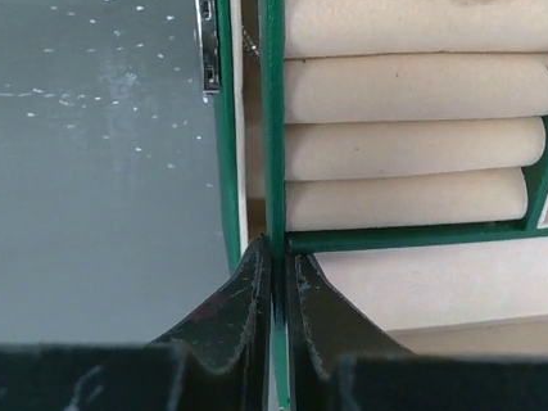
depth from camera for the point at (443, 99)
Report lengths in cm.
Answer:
Its depth is about 10.5cm.
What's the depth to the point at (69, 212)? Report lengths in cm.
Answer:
It's roughly 24.0cm from the lens.
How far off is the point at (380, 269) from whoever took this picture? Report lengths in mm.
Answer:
Roughly 156mm from the viewpoint.
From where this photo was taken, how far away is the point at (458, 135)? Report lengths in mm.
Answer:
I'd say 113mm.
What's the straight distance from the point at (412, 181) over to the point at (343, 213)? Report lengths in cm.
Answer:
I'd say 1.9cm.
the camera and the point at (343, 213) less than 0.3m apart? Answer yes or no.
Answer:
yes
